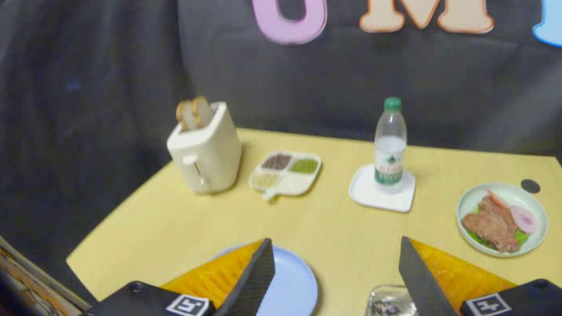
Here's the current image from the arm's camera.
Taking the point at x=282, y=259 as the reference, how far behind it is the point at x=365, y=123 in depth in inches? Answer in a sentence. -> Relative to the camera, the point at x=365, y=123 is deeper than the point at x=282, y=259 by 12 inches.
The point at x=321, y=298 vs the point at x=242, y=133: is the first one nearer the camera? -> yes
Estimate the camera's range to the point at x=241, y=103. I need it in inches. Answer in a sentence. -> In camera coordinates, the point at x=241, y=103 has a depth of 37 inches.
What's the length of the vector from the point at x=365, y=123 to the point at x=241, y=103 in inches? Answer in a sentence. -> From the point at x=365, y=123 to the point at x=241, y=103 it is 18 inches.
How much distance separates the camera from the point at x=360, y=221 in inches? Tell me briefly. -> The point at x=360, y=221 is at a depth of 18 inches.
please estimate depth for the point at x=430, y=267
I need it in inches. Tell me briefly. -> The depth of the point at x=430, y=267 is 4 inches.
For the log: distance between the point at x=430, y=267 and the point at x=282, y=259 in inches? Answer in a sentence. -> The point at x=282, y=259 lies at a distance from the point at x=430, y=267 of about 14 inches.
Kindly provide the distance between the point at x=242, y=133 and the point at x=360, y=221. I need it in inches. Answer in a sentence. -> The straight-line distance between the point at x=242, y=133 and the point at x=360, y=221 is 22 inches.
